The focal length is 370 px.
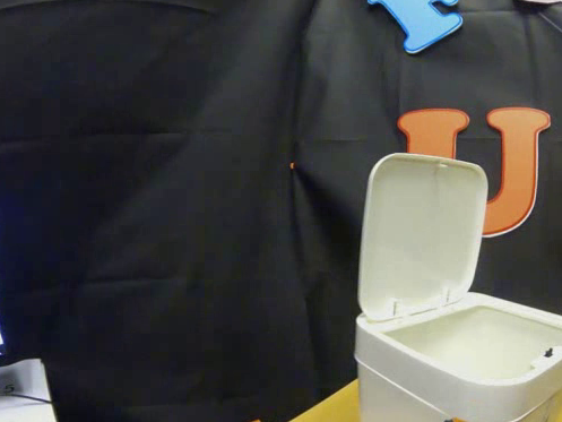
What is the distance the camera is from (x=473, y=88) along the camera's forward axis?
630 mm

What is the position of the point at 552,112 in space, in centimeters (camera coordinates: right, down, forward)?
(47.1, -23.8, 50.9)

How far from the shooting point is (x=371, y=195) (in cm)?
32.6

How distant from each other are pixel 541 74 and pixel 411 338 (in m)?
0.616

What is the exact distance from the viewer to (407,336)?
35.1 cm

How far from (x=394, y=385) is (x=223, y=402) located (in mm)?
726

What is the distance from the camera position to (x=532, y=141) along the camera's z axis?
538 millimetres

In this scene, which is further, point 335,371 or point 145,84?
point 335,371

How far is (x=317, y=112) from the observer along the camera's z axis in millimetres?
856

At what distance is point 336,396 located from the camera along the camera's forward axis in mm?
598

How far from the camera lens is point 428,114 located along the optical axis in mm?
698

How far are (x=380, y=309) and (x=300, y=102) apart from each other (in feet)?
2.261

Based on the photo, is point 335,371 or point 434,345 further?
point 335,371

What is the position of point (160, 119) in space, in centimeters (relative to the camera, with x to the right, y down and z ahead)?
(-27.1, -23.4, 74.6)

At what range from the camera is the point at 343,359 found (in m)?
0.841

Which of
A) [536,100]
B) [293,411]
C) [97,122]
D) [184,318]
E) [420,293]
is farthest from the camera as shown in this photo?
[293,411]

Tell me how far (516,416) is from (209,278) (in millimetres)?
713

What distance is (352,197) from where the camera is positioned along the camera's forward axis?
787 millimetres

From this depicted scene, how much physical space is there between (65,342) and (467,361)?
2.671 feet

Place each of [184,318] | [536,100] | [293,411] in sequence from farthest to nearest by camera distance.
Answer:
1. [293,411]
2. [184,318]
3. [536,100]

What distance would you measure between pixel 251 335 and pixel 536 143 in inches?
31.70

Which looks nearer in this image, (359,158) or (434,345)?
(434,345)

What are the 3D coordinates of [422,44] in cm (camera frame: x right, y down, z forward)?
(28.9, -45.3, 71.3)
